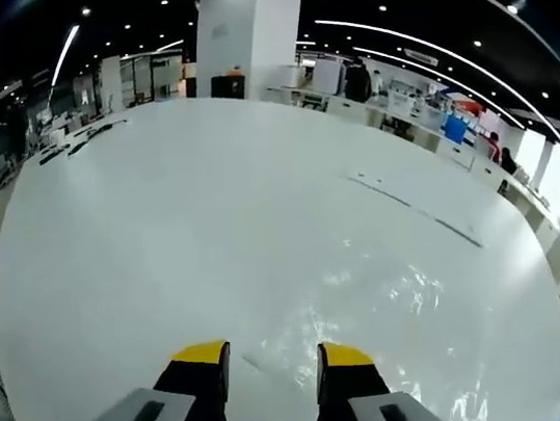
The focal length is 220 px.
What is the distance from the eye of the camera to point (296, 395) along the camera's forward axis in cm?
10.8

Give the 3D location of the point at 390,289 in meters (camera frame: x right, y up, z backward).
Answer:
(0.114, -0.077, -0.193)

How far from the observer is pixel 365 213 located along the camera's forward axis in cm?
30.1

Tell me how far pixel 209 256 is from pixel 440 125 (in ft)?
8.342

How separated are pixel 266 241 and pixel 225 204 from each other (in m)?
0.086

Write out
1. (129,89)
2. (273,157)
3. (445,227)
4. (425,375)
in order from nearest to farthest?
(425,375)
(445,227)
(273,157)
(129,89)

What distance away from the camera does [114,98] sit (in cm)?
380.2

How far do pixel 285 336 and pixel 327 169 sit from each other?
32.9 centimetres

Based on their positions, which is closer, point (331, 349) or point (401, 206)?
point (331, 349)

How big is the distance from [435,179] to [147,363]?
0.710 m

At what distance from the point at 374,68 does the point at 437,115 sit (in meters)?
4.684

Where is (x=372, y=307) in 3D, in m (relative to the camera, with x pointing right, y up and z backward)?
(0.087, -0.087, -0.175)

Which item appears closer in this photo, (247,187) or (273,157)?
(247,187)

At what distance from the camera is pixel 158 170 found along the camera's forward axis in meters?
0.354

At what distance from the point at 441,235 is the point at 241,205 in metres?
0.316

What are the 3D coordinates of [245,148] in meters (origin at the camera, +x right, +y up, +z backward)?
(-0.074, 0.139, -0.467)

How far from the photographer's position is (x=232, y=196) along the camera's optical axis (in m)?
0.298

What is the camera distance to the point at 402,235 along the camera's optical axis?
0.271 metres

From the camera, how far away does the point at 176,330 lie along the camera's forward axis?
5.42 inches

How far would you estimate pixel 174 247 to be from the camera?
0.686ft

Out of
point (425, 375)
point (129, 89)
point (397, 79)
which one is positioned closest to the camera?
point (425, 375)

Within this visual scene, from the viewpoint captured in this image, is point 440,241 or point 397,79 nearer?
point 440,241

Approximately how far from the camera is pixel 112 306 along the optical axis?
0.140 m
